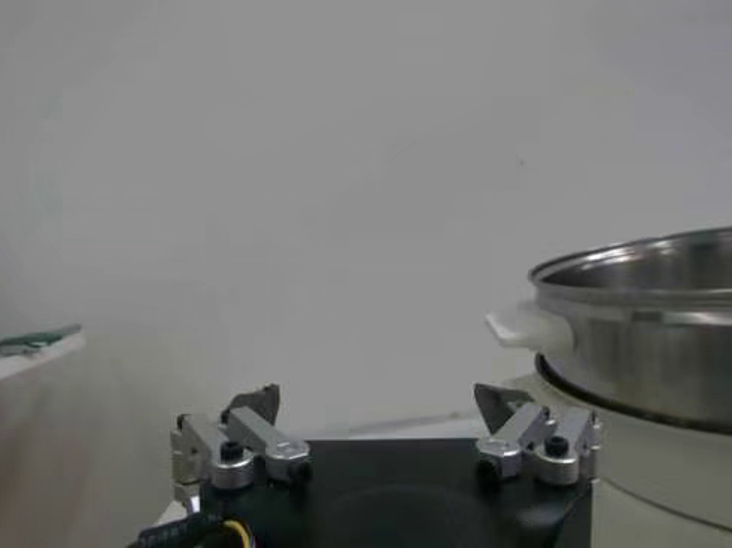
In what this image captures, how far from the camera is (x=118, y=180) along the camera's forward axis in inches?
26.30

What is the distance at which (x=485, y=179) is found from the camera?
0.638 metres

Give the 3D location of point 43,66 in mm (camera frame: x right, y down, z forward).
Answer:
(-442, -285, 656)

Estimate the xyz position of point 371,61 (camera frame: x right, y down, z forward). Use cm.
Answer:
(0.7, -27.2, 63.0)

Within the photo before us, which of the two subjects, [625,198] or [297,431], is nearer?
[625,198]

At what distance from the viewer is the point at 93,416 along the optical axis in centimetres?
71.0

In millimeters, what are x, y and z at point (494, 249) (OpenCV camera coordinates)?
(168, -32, 648)

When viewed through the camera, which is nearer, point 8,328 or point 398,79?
point 398,79

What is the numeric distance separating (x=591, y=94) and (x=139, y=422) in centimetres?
76.3

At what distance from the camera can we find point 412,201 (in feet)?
2.124

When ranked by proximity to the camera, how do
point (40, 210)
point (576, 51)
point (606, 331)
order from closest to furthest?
point (606, 331), point (576, 51), point (40, 210)

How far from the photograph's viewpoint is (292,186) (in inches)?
25.77

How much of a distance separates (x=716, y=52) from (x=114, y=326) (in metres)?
0.864

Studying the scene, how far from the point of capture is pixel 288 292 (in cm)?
67.2

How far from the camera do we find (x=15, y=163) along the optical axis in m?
0.673

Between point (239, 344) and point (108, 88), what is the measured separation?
0.393 metres

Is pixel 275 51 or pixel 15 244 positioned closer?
pixel 275 51

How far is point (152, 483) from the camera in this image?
0.717 metres

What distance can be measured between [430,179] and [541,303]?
12.87 inches

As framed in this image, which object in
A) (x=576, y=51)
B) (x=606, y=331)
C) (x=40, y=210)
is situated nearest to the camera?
(x=606, y=331)

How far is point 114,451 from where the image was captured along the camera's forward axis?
71.5cm

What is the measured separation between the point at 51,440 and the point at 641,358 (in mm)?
797

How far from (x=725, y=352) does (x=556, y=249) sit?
417 millimetres
